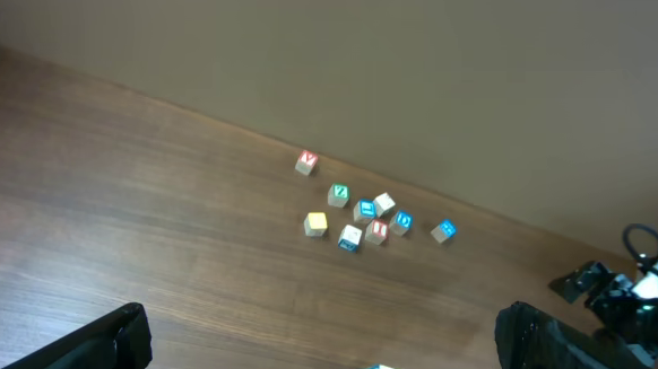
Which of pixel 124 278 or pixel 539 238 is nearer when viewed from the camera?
pixel 124 278

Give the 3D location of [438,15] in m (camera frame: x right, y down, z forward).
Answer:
(0.150, -0.233, 0.506)

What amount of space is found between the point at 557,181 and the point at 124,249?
30.75 inches

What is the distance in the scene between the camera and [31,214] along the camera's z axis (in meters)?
0.523

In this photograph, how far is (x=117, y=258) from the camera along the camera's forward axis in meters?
0.524

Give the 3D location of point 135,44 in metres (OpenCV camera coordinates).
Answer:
(-0.328, -0.237, 0.624)

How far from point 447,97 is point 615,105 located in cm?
25.9

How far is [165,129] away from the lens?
2.252 ft

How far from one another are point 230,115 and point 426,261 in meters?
0.471

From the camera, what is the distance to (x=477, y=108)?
615mm

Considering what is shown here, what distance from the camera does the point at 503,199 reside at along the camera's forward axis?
0.782 metres

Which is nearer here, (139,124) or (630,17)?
(630,17)

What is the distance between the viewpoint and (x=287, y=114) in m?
0.691

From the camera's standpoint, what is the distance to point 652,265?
0.460 m

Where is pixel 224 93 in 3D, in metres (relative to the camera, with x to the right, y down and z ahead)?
(-0.191, -0.167, 0.674)

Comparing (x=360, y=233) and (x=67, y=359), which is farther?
(x=360, y=233)

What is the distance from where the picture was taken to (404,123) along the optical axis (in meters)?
0.665

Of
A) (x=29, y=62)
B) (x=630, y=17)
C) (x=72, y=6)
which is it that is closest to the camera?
(x=630, y=17)

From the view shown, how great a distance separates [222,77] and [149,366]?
1.517ft

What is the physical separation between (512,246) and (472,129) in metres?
0.307

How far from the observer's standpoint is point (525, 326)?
86mm

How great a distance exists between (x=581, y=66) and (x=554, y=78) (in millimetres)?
36

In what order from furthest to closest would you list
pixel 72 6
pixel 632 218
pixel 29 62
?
pixel 632 218
pixel 29 62
pixel 72 6
